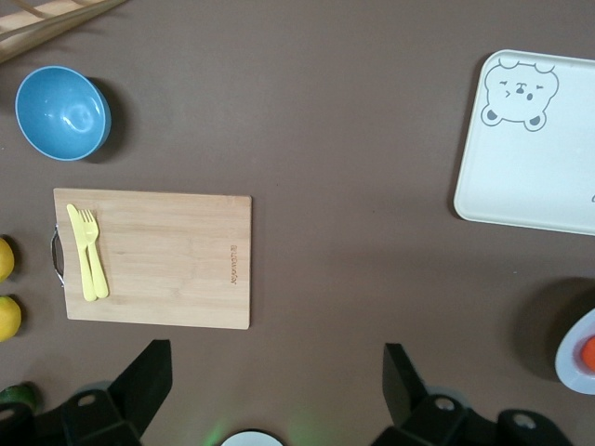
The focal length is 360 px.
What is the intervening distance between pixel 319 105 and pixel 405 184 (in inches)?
7.53

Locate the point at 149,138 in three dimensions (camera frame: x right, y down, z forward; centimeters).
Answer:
(-24.7, -14.4, 58.7)

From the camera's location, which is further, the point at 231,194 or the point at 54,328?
the point at 54,328

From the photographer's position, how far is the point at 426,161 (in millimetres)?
588

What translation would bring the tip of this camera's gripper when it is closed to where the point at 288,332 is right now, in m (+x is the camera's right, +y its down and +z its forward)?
(-0.011, 0.129, 0.491)

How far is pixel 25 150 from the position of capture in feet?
1.95

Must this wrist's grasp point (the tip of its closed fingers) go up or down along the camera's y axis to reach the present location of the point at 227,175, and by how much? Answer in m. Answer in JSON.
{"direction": "up", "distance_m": 0.148}

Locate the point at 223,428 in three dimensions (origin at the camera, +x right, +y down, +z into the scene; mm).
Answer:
(-151, 396, 701)

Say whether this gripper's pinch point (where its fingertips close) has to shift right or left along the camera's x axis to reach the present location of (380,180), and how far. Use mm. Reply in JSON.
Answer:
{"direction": "right", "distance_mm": 143}

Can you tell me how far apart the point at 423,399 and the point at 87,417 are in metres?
0.10

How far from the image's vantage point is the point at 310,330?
25.75 inches

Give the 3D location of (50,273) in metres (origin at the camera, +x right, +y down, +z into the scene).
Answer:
(-0.446, 0.083, 0.638)

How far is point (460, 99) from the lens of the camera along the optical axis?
567mm

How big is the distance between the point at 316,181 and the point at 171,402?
50.6 centimetres

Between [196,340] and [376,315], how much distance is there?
0.33 meters

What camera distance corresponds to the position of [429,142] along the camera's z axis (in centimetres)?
58.2

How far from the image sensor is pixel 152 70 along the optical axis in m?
0.56

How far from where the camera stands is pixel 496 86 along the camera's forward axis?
1.839 ft

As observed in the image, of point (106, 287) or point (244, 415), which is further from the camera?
point (244, 415)

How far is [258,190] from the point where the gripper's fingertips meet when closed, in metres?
0.46

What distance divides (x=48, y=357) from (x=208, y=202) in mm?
441

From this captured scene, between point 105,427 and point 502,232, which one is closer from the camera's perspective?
point 105,427

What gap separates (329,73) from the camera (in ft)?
1.84

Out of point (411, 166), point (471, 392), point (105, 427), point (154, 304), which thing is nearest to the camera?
point (105, 427)

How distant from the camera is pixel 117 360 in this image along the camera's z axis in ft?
2.21

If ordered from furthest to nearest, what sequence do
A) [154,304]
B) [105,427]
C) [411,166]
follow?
[154,304]
[411,166]
[105,427]

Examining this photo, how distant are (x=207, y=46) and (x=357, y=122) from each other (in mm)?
261
